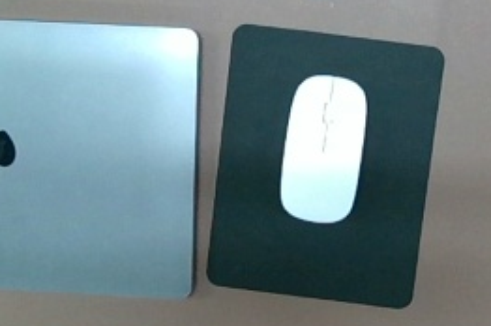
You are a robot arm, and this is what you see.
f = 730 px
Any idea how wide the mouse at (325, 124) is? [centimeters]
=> 5.8 centimeters
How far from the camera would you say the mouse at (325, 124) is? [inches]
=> 22.1 inches
